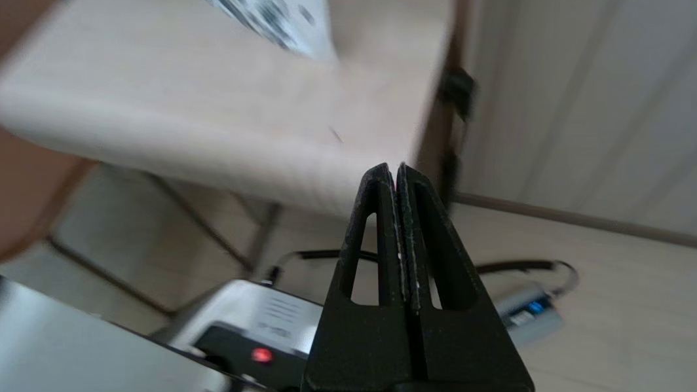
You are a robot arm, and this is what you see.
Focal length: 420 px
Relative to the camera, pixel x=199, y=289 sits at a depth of 1.21 m.
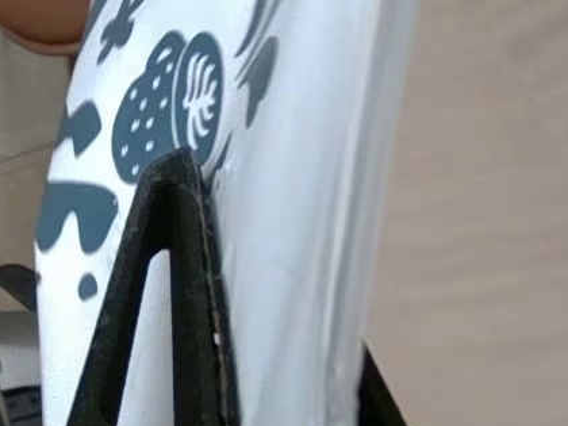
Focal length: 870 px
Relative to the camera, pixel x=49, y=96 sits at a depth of 1.32 m.
